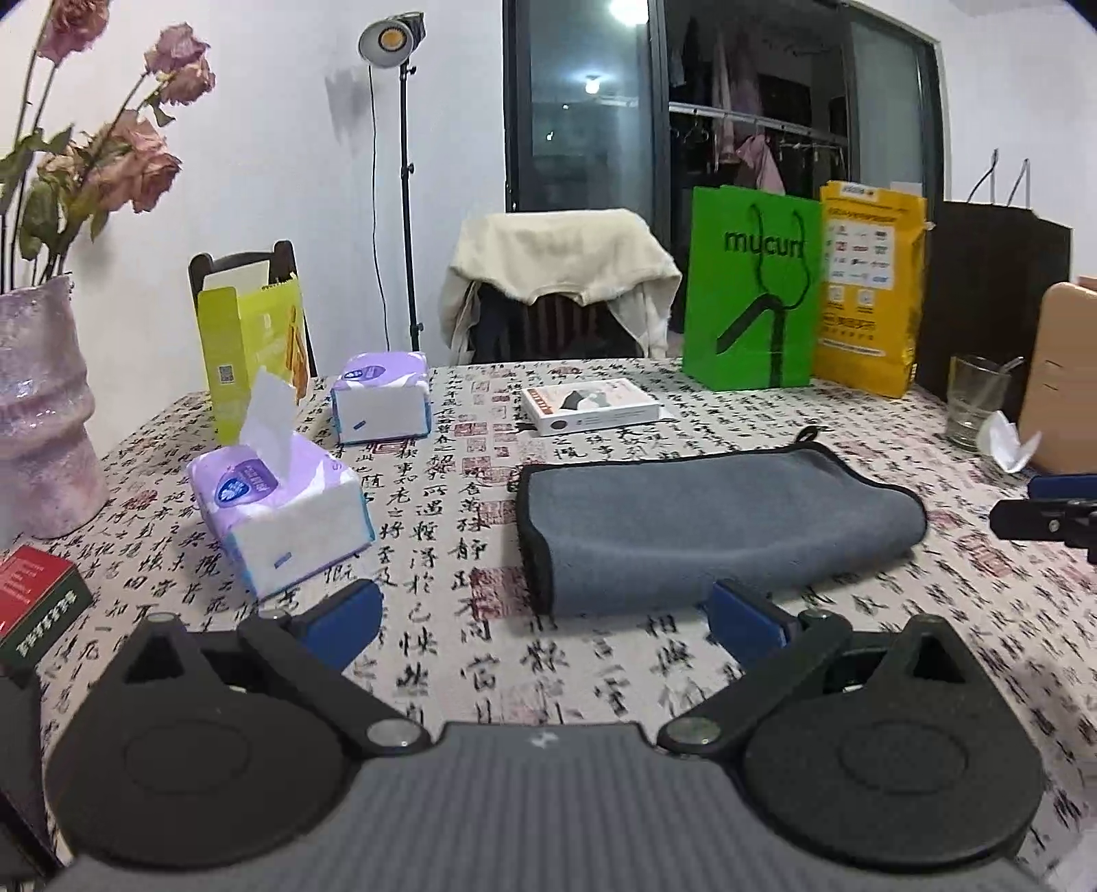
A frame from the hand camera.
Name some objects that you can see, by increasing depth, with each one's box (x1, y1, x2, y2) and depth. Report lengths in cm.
- purple tissue pack: [188, 432, 375, 600], 28.6 cm
- gray cloth: [517, 443, 927, 616], 33.7 cm
- yellow paper box: [197, 278, 309, 445], 42.2 cm
- drinking glass: [945, 355, 1011, 451], 45.6 cm
- purple tissue pack: [332, 352, 431, 445], 49.1 cm
- white flat box: [521, 378, 662, 436], 53.5 cm
- yellow plastic bag: [814, 182, 926, 397], 59.5 cm
- green paper bag: [682, 187, 823, 390], 61.7 cm
- wooden chair: [189, 240, 317, 377], 103.9 cm
- wooden chair: [470, 283, 642, 364], 146.3 cm

